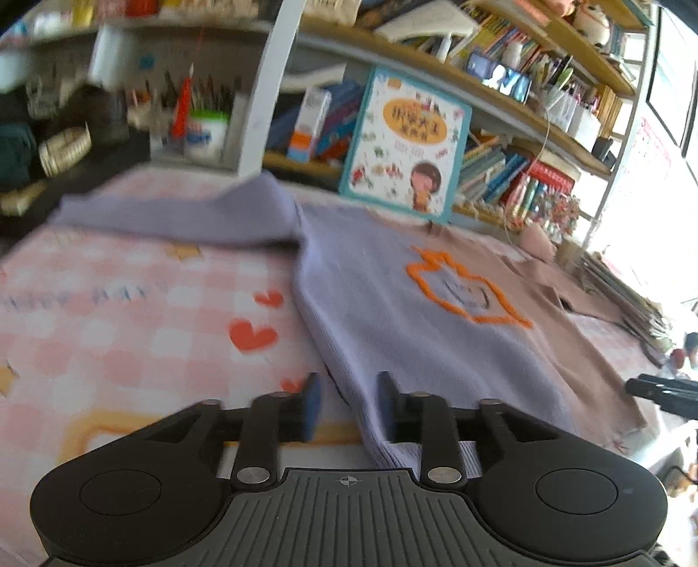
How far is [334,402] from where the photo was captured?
0.187 meters

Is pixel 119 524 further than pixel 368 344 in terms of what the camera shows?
No

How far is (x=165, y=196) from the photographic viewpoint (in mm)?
376

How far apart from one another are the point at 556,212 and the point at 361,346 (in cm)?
84.1

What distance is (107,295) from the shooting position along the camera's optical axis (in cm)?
19.3

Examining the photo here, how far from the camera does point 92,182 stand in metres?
0.328

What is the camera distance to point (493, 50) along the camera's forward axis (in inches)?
21.19

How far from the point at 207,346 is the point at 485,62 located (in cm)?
75.8

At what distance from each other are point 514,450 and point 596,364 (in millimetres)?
367

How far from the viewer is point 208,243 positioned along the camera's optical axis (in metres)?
0.296

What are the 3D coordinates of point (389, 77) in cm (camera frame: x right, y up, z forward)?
(7.9, 44.8, 54.1)

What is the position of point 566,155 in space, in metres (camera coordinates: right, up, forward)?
(0.627, 0.421, 0.726)

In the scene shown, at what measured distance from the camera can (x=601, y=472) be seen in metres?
0.048

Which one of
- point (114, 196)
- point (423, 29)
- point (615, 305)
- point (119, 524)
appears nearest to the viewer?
point (119, 524)

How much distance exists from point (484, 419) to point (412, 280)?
0.901 ft

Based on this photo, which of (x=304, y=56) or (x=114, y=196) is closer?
(x=114, y=196)

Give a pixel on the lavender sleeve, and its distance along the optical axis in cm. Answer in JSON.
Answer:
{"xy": [175, 214], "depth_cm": 32.6}

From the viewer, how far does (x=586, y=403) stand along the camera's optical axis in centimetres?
24.3
